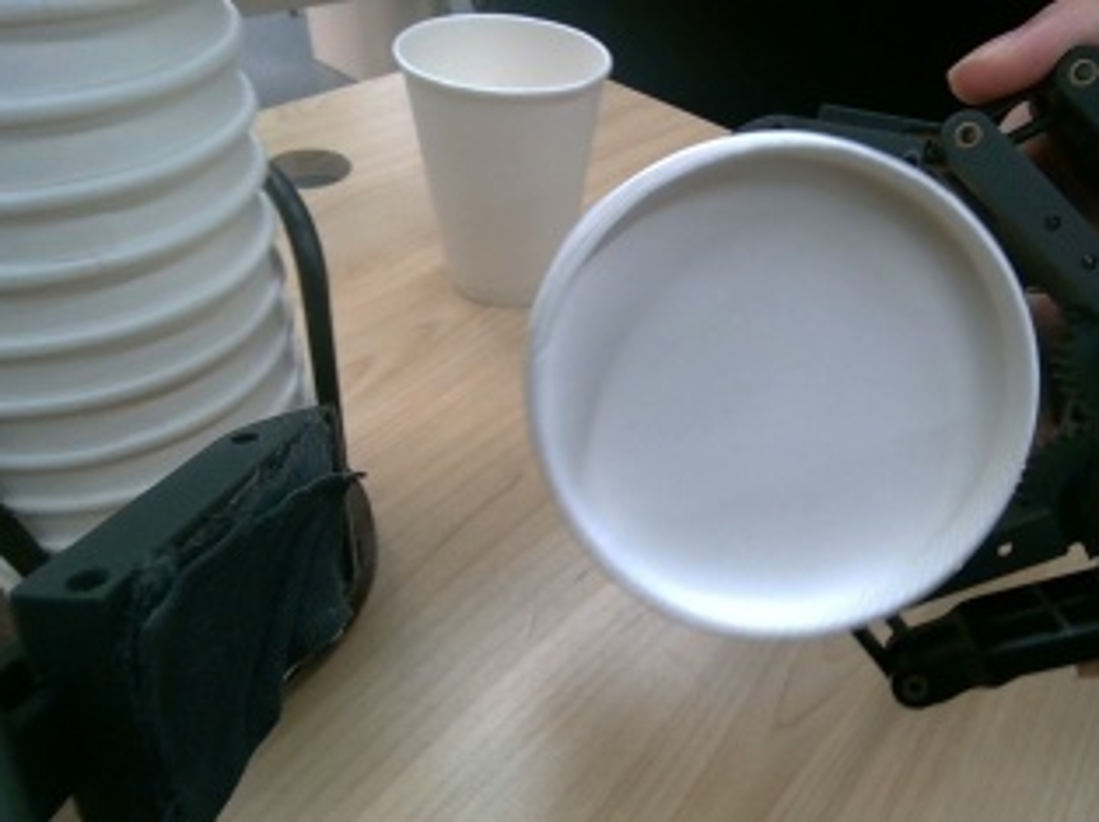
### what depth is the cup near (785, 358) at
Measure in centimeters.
9.6 cm.

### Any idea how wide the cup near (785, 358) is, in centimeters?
6.0 cm.

